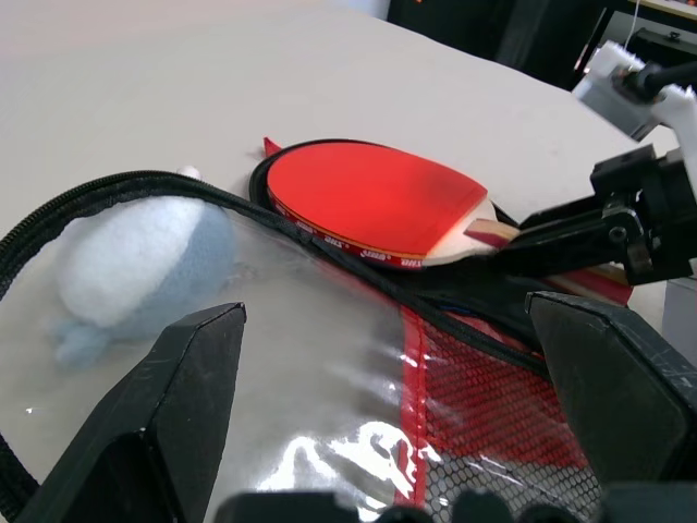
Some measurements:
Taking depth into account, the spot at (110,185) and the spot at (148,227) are 0.021 m apart.
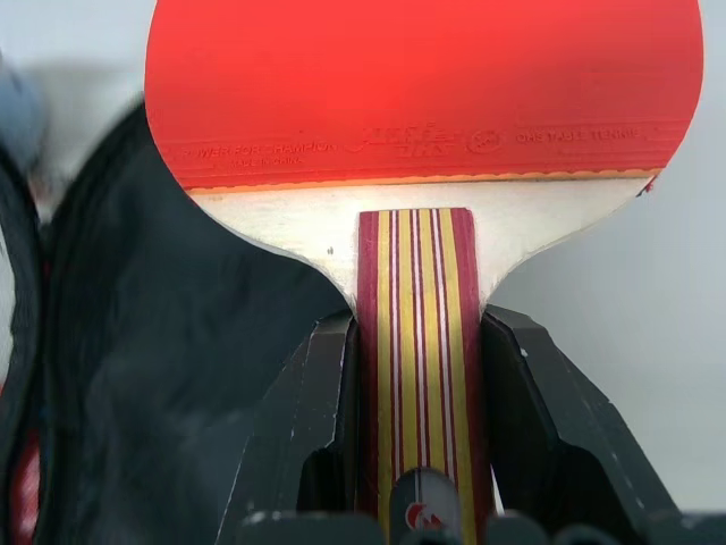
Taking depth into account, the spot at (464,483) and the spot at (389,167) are 0.068 m apart.
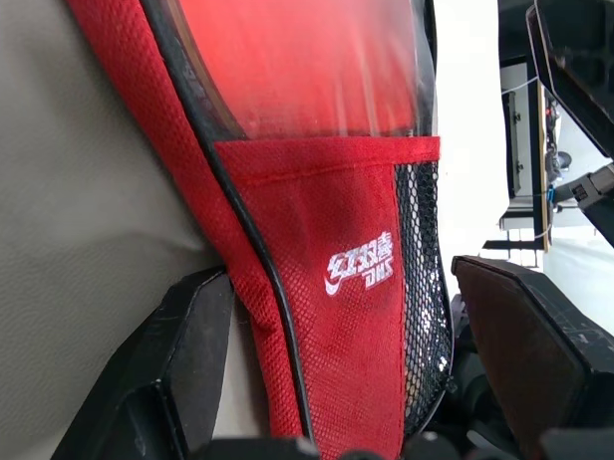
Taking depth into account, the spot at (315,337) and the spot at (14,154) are 0.080 m apart.
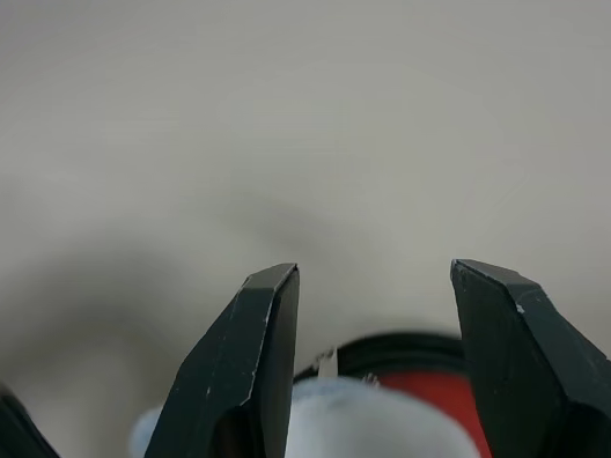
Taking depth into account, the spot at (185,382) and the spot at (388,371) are 0.132 m apart.
